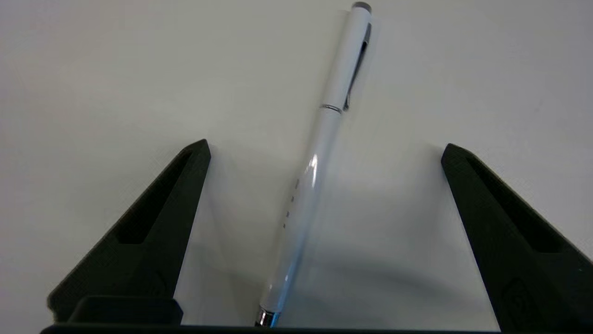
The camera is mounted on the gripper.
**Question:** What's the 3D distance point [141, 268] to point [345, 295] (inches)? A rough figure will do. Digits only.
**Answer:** 3

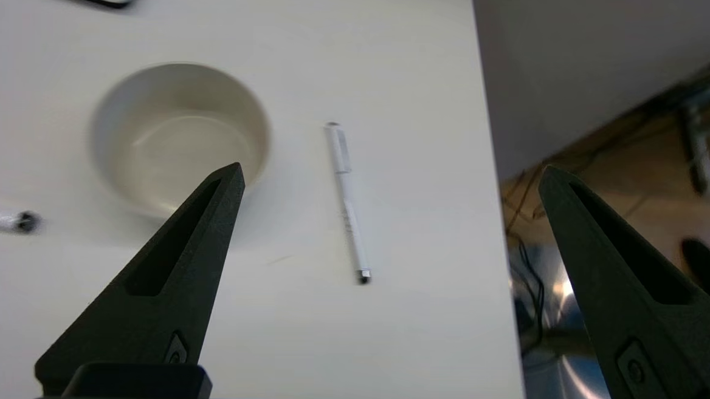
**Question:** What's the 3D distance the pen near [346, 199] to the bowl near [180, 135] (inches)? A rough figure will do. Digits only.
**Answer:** 5

